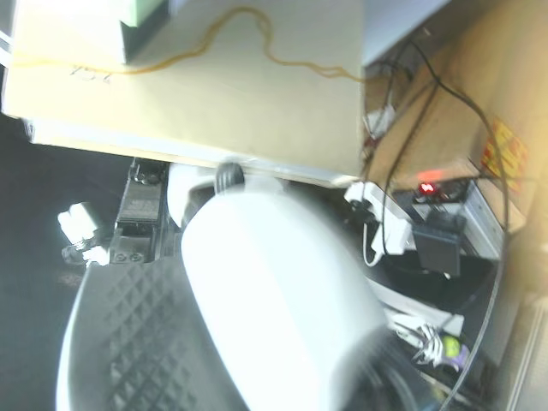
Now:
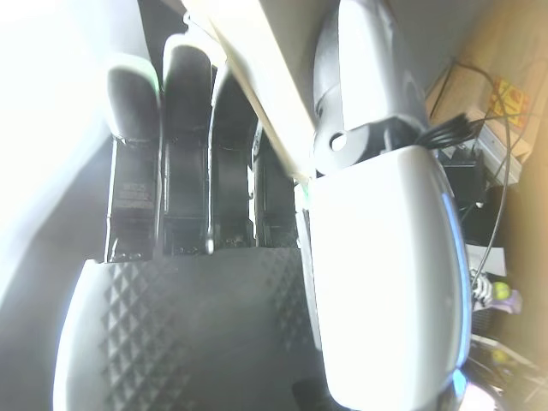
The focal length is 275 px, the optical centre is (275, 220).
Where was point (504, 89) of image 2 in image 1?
[502, 136]
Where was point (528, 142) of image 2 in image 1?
[521, 210]
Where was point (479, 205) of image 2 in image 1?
[447, 276]
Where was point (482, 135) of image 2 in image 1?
[469, 200]
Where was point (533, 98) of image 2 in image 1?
[532, 149]
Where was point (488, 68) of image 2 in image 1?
[485, 103]
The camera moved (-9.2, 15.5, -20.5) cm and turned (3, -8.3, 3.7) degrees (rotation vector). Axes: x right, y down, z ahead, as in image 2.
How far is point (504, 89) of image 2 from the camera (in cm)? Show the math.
In image 1: (502, 136)
Lens distortion: too large to triangulate
Estimated depth ≈ 60.2 cm
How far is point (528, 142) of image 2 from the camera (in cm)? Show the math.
In image 1: (521, 210)
Lens distortion: too large to triangulate
Estimated depth ≈ 59.9 cm
